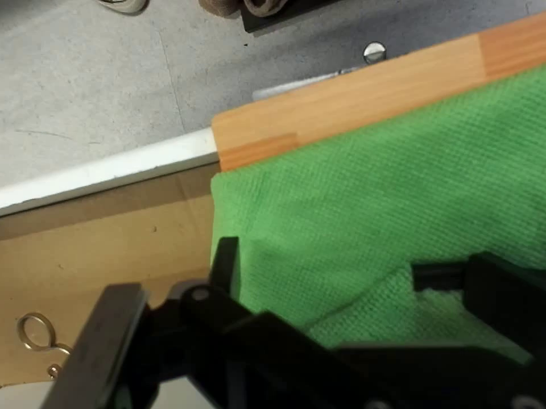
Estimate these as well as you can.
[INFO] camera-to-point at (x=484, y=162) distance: 0.151 m.
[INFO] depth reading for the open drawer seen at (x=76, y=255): 0.342 m.
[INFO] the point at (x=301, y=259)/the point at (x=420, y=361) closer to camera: The point at (x=420, y=361).
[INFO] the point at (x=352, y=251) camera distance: 0.169 m.
